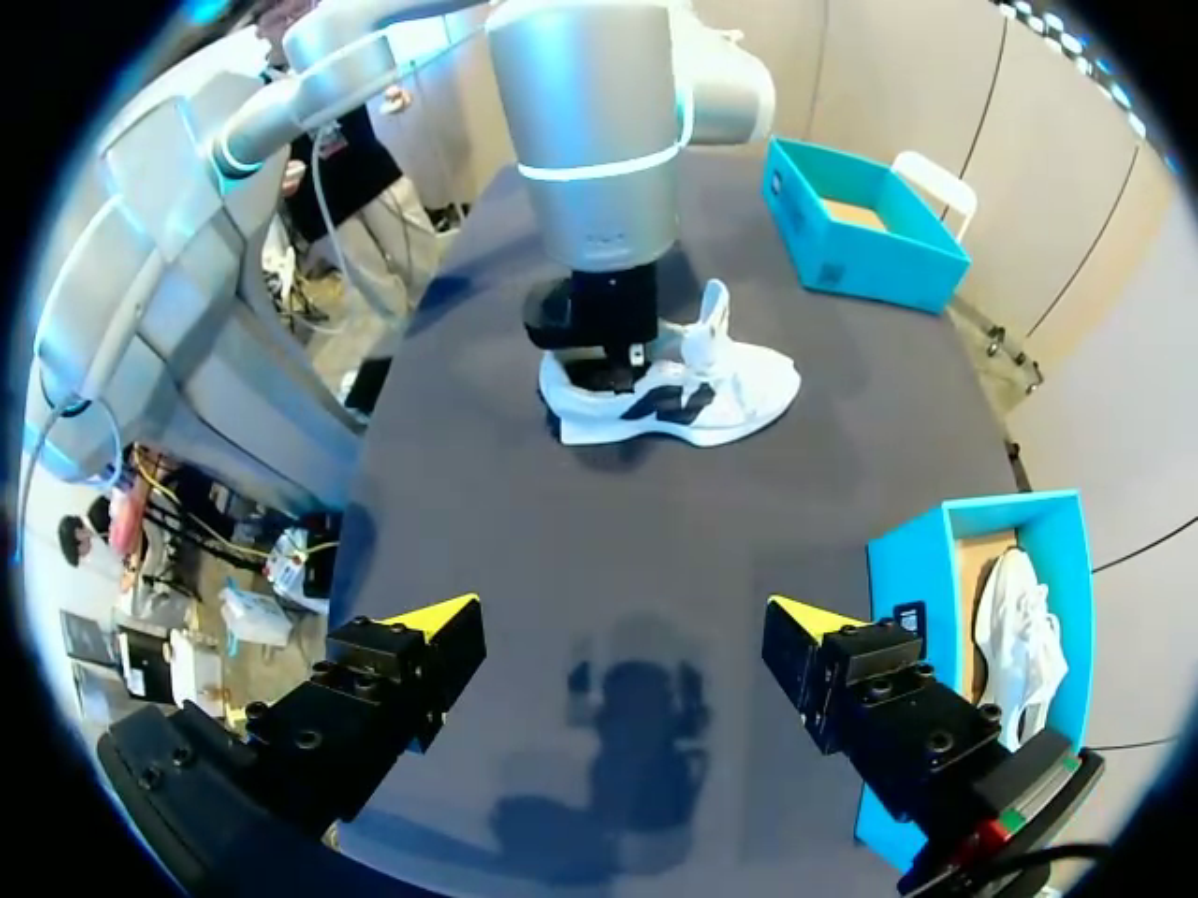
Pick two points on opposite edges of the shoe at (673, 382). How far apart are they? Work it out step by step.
Real size ≈ 24.7 cm
Opposite edges: (561, 432), (758, 346)
Apparent size = √((758 − 561)² + (432 − 346)²) = 215 px
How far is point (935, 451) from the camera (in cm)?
42.0
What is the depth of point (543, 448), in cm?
44.9
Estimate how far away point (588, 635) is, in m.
0.36
